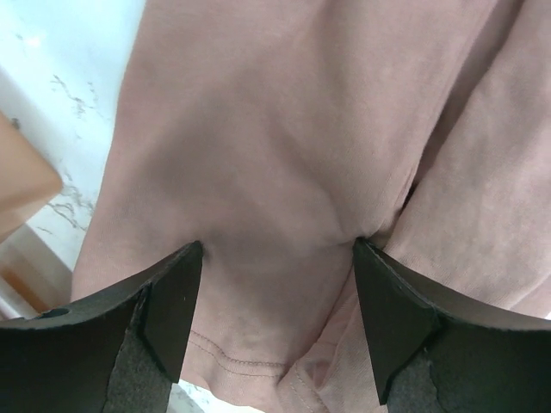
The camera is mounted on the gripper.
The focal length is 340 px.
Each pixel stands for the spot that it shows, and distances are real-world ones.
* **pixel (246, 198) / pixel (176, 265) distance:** 1.9 inches.
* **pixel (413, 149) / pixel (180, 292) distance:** 4.2 inches.
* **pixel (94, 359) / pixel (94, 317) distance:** 0.3 inches.
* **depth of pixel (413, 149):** 5.4 inches.
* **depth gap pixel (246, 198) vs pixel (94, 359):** 3.4 inches.
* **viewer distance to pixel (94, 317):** 2.7 inches.
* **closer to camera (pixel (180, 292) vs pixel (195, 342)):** Pixel (180, 292).
